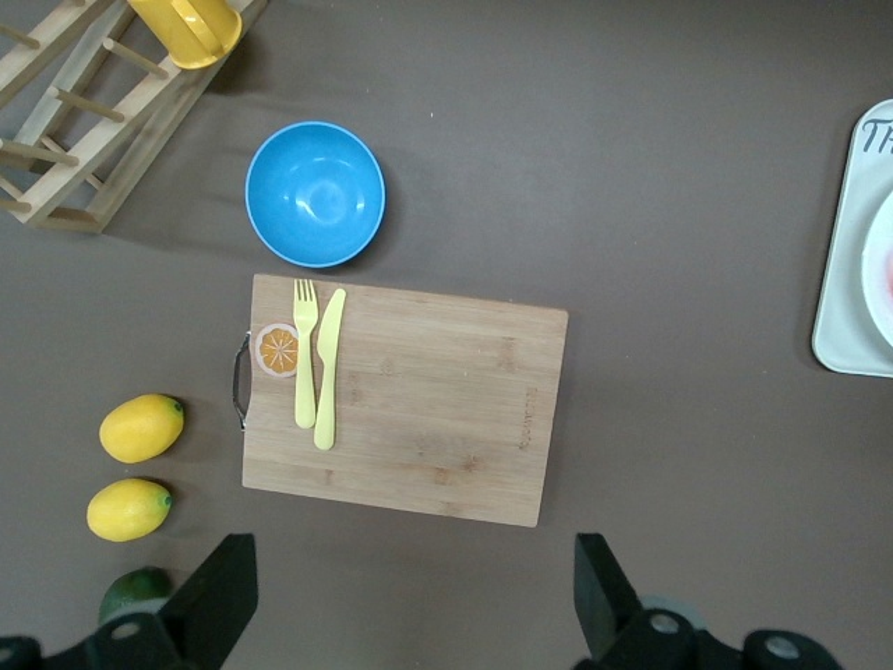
Input: the orange at pixel [276, 338] how wide
Use centimetres. Use a full sentence.
Output: The physical width of the orange at pixel [276, 338] comes out to 4.6 cm.
Input: Tell me the distance between the camera and the orange at pixel [276, 338]. Use centimetres. Use a full sentence.
Output: The photo places the orange at pixel [276, 338] at a depth of 57.1 cm.
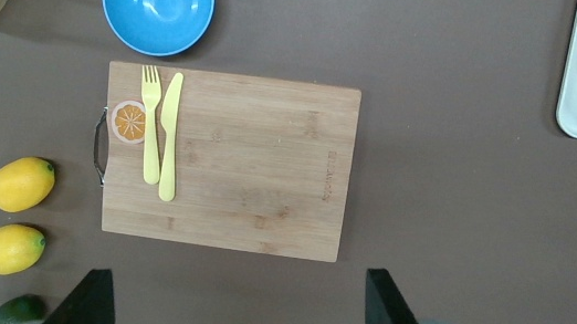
Input: Tell me the distance between the camera and the orange at pixel [127, 114]. Use centimetres. Use a full sentence.
Output: The photo places the orange at pixel [127, 114] at a depth of 56.7 cm.
